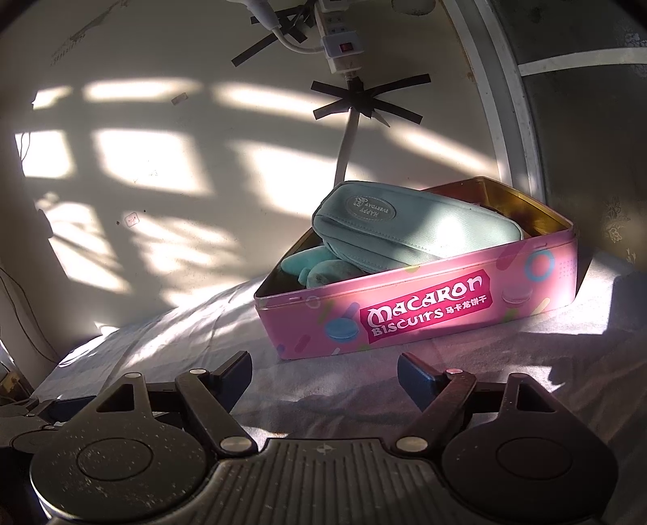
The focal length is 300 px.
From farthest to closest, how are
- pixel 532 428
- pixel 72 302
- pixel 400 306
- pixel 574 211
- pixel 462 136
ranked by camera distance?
pixel 72 302 > pixel 462 136 > pixel 574 211 > pixel 400 306 > pixel 532 428

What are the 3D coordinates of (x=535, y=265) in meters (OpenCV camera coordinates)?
(0.163, -0.015, 0.193)

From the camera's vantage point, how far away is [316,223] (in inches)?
12.28

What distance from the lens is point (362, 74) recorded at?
436 millimetres

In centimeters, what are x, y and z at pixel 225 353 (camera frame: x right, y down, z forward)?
(-12.2, 8.3, 34.1)

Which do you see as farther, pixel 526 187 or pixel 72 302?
pixel 72 302

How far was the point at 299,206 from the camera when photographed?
21.05 inches

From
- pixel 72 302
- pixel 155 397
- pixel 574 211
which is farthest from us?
pixel 72 302

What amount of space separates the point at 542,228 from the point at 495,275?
12.8 centimetres

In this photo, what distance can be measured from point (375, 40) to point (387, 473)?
60.5 centimetres

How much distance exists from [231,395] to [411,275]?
0.159 metres

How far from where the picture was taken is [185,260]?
560 millimetres

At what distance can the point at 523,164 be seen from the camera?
473 mm

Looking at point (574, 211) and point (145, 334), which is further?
point (145, 334)

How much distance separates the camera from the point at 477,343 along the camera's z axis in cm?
21.6

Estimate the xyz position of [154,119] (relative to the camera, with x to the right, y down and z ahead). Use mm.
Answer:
(-326, -313, 435)

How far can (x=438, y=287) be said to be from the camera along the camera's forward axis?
0.719 ft

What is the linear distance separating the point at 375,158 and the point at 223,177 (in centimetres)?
27.8

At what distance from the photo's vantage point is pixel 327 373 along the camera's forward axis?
0.253m

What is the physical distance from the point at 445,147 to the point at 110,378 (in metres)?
0.727

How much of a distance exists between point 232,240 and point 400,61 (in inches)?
18.49

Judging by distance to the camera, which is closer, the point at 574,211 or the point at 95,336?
the point at 574,211

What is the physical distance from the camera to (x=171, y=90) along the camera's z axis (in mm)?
416
